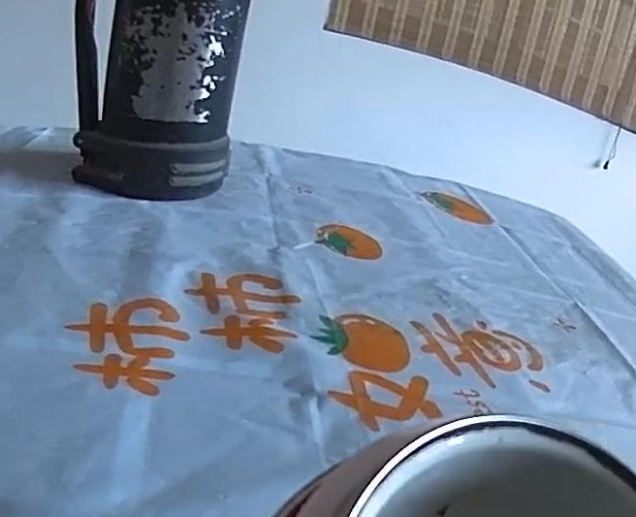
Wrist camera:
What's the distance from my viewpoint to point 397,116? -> 1814 millimetres
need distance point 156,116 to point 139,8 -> 90 millimetres
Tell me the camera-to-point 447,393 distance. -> 307 millimetres
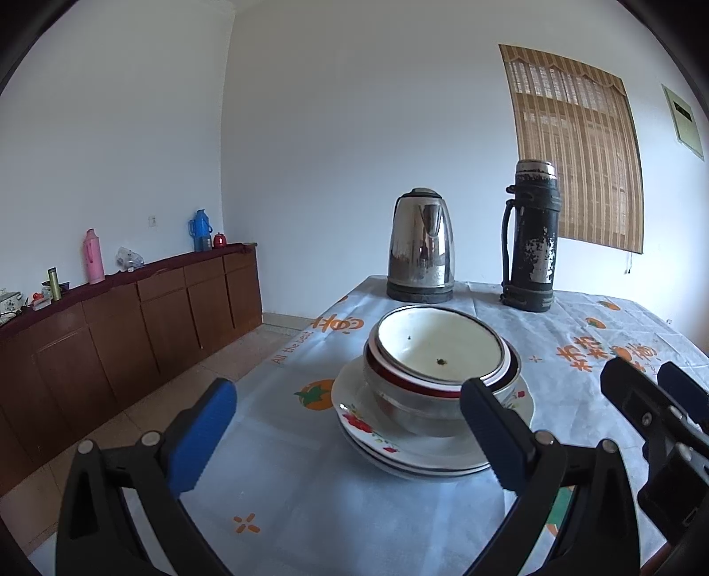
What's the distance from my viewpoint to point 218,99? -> 1954 millimetres
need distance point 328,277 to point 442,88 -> 1734 millimetres
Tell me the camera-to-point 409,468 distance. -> 144 millimetres
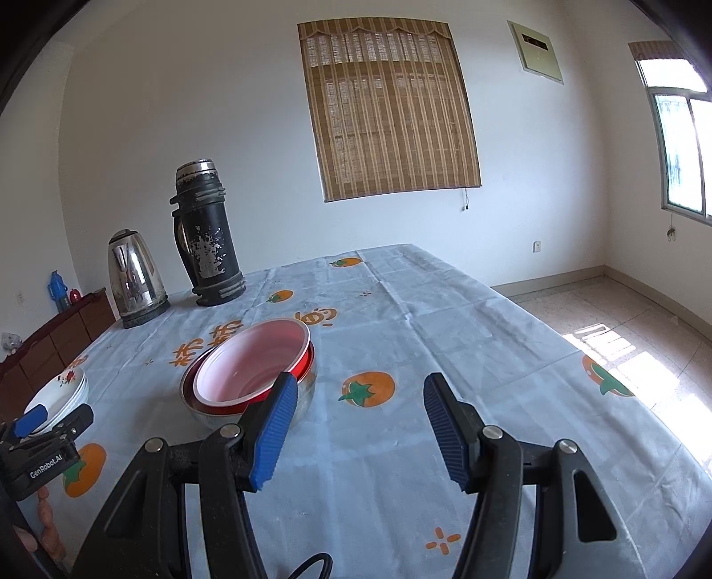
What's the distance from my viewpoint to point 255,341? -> 265 millimetres
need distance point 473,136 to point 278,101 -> 1440 millimetres
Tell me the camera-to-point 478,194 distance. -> 1830 millimetres
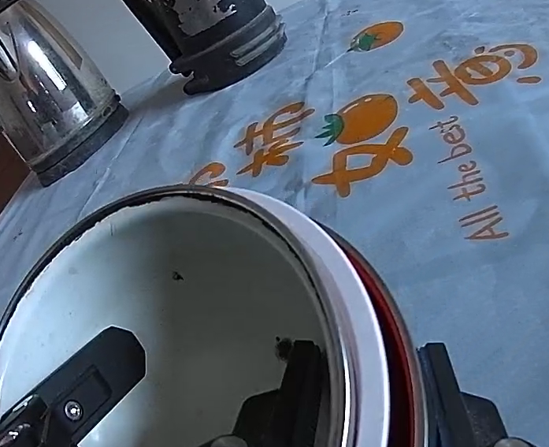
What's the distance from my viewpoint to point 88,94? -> 589 millimetres
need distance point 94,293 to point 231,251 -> 48 millimetres
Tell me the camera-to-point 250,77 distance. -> 485 millimetres
